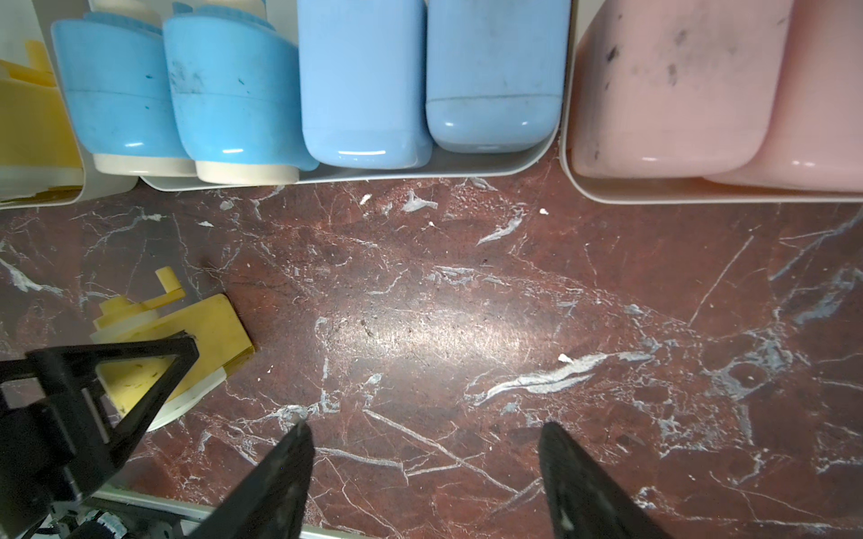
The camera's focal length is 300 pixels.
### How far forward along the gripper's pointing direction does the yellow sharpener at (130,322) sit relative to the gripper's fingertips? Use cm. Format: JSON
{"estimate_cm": 10.0}

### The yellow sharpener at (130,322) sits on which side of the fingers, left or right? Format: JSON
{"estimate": "left"}

